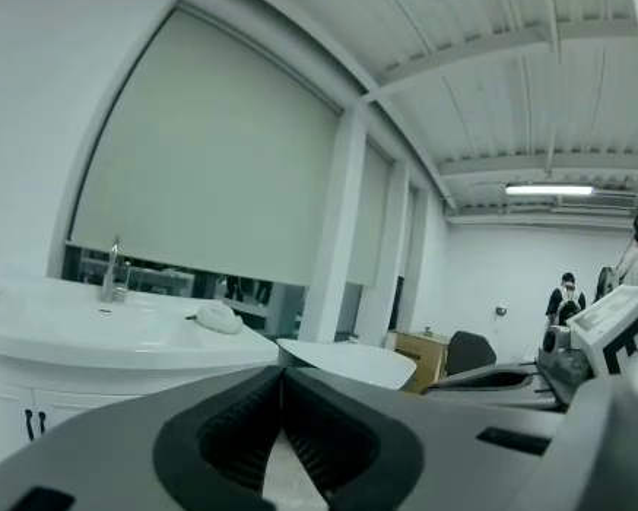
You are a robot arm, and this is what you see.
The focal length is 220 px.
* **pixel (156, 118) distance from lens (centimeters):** 82
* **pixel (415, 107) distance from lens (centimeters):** 204
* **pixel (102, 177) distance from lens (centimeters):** 68
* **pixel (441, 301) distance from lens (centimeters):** 407
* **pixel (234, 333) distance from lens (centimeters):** 73
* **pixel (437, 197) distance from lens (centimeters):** 353
